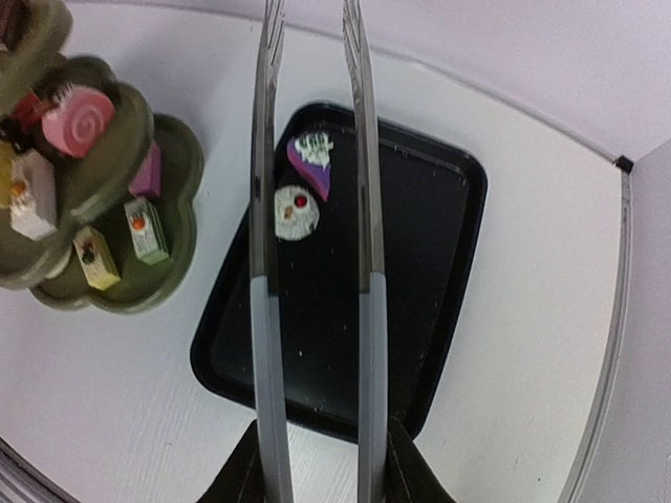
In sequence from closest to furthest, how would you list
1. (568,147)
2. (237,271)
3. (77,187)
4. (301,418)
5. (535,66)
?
(77,187), (301,418), (237,271), (535,66), (568,147)

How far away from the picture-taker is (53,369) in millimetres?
330

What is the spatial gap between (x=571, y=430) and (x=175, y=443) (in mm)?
464

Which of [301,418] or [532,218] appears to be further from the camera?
[532,218]

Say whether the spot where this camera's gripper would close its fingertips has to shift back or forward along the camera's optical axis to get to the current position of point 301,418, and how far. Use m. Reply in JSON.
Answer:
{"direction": "forward", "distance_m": 0.243}

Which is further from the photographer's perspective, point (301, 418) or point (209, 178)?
point (209, 178)

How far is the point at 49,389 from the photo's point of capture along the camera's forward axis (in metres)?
0.32

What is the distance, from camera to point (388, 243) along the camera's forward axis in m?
0.39

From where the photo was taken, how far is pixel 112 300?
345 millimetres

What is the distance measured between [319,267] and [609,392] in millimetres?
422

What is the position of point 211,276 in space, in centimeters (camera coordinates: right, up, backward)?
(-12.4, -2.5, -37.0)

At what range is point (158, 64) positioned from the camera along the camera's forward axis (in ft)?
1.45

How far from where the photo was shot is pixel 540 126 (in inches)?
17.50

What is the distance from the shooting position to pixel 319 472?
323mm

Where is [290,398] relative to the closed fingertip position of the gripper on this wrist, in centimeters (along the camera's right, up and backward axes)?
(-3.7, -9.5, -24.8)

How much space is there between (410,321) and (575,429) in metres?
0.27

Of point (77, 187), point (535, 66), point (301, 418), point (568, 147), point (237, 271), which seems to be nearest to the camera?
point (77, 187)

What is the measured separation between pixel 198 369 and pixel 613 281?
0.53m

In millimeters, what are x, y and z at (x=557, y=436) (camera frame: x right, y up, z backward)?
(278, -223, -337)

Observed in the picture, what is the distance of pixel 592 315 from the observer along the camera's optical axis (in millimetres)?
376

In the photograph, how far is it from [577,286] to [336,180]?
33.5 centimetres

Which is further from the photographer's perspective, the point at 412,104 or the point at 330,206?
the point at 412,104

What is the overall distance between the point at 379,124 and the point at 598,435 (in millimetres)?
497

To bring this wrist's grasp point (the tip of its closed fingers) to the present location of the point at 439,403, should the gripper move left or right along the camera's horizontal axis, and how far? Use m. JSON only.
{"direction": "right", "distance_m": 0.119}

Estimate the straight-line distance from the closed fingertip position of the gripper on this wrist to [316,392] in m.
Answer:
0.27

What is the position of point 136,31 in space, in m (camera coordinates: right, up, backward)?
(-0.316, 0.365, -0.461)

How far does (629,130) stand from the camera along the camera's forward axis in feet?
1.31
